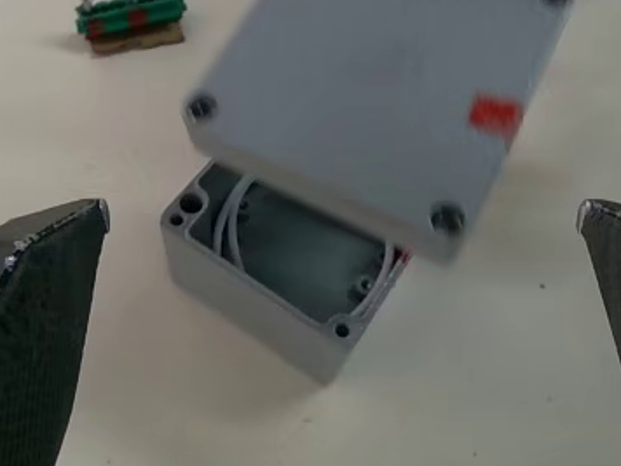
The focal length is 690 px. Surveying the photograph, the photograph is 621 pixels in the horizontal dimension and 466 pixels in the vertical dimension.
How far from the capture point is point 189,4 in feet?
1.03

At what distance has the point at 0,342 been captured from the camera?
0.07 metres

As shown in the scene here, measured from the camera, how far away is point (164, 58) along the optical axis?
0.30 metres

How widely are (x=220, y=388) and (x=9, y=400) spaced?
6.57 inches

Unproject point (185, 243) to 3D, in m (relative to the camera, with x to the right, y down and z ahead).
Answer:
(-0.038, 0.003, 0.208)

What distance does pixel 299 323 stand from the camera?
20.4 cm

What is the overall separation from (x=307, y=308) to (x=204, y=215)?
0.04 m

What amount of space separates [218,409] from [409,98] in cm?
12.8

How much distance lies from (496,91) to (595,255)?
61mm

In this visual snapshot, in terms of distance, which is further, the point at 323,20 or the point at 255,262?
the point at 255,262

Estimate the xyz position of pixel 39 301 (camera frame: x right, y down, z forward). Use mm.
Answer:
(-30, 8, 76)

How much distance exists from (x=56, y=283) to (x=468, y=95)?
0.10m

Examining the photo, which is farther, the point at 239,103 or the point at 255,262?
the point at 255,262

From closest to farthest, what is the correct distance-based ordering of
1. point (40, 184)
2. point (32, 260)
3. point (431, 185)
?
1. point (32, 260)
2. point (431, 185)
3. point (40, 184)

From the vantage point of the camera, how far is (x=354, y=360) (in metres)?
0.24

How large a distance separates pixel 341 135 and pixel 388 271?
66 mm

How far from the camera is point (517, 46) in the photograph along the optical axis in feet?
0.52

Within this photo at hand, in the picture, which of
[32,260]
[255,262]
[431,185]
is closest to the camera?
[32,260]

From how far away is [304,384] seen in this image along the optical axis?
236mm

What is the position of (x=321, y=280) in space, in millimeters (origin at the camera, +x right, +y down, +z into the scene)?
(3, 14, 216)

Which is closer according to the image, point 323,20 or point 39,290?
point 39,290

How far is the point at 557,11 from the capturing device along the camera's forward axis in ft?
0.53

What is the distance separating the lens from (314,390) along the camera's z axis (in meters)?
0.24
